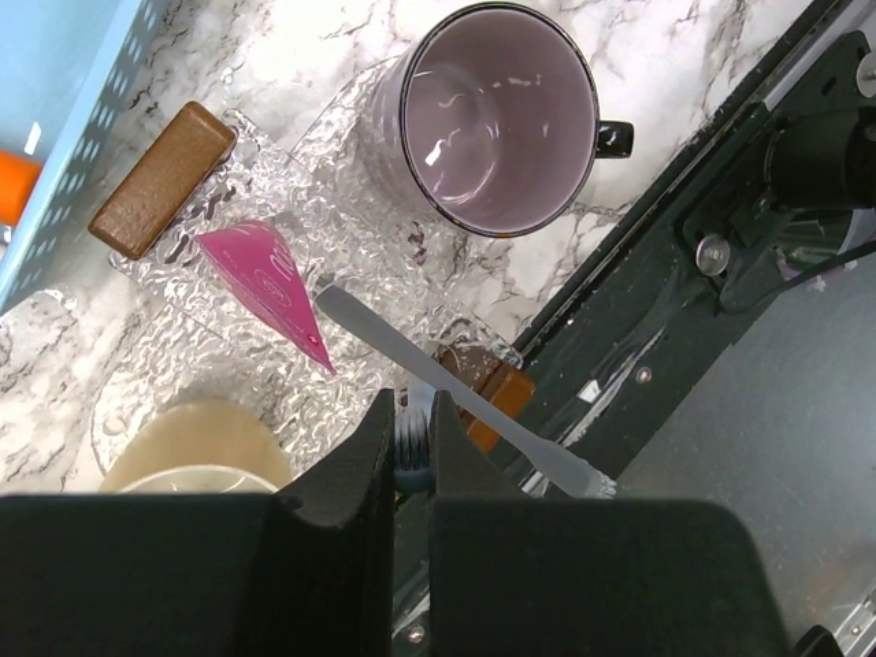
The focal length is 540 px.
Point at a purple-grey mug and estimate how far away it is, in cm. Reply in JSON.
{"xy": [485, 130], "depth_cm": 29.2}
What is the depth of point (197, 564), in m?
0.032
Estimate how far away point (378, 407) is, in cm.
12.9
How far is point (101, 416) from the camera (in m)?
0.268
